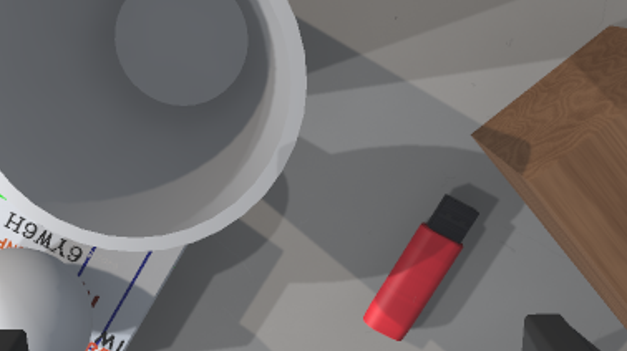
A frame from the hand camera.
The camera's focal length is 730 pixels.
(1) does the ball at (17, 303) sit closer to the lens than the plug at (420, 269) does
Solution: Yes
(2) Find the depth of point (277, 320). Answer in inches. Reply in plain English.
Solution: The distance from the camera to point (277, 320) is 10.1 in.
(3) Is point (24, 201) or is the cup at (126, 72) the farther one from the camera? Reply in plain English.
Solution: Looking at point (24, 201) and the cup at (126, 72), the one further back is the cup at (126, 72).
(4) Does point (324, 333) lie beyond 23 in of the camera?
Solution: No
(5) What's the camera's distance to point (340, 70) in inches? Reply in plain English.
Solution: Point (340, 70) appears at a camera distance of 9.2 in.
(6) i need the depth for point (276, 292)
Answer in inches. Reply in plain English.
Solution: Point (276, 292) lies at roughly 10.0 in from the camera.
